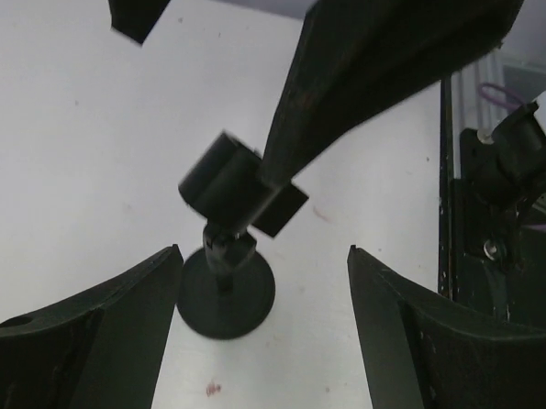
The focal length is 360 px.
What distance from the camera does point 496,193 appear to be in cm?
44.4

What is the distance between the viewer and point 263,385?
0.364 metres

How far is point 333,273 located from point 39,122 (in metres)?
0.426

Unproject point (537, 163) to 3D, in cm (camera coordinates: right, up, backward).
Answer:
(27.1, 4.2, -36.1)

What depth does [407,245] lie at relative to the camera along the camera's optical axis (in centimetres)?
44.6

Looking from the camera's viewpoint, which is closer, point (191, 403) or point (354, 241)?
point (191, 403)

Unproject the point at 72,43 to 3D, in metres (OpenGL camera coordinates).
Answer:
(-0.298, 0.239, -0.539)

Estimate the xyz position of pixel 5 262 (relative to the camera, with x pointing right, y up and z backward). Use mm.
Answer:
(-293, -64, -393)

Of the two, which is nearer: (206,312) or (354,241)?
(206,312)

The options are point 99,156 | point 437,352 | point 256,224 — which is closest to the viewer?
point 437,352

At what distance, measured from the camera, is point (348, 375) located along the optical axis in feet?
1.228

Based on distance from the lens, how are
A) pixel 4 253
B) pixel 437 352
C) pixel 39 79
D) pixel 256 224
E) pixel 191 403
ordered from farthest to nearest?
pixel 39 79, pixel 4 253, pixel 191 403, pixel 256 224, pixel 437 352

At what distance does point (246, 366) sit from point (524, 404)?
0.356 meters

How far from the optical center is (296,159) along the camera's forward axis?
0.105 m

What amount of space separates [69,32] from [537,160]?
643 mm

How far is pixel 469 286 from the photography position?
429 mm

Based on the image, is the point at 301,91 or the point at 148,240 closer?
the point at 301,91

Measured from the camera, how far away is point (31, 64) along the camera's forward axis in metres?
0.515

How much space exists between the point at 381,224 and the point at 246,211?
309mm

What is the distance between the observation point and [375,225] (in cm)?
45.5

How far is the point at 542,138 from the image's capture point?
1.169ft

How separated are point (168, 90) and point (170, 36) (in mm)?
110

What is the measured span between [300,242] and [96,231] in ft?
0.784
